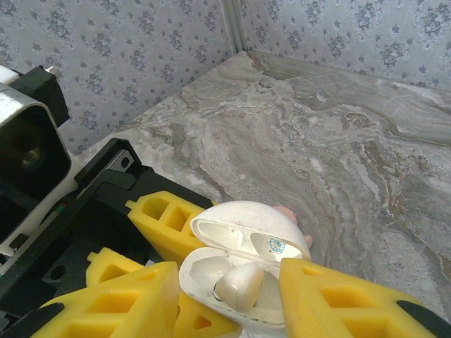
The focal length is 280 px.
I need the distance from the fingertips to the earbud located at (238,286). Give it in mm. Digits only.
Answer: 6
